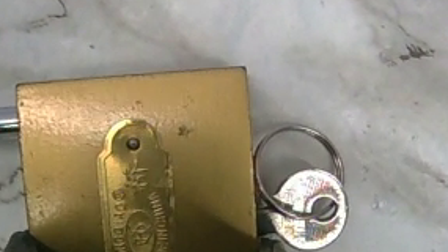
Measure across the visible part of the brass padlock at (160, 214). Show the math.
Physical size: about 5.0 cm
Edge pixels: (29, 223), (255, 208)
Apparent size = sqrt((255 - 29)^2 + (223 - 208)^2) = 226 px
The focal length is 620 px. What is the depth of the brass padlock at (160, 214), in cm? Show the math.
Depth = focal length * physical size / apparent size = 620 * 5.0 / 226 = 13.7 cm
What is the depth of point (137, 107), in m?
0.134
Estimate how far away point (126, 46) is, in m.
0.147
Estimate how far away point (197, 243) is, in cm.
13.6
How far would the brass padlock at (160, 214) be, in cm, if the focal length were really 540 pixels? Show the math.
Depth = focal length * physical size / apparent size = 540 * 5.0 / 226 = 11.9 cm
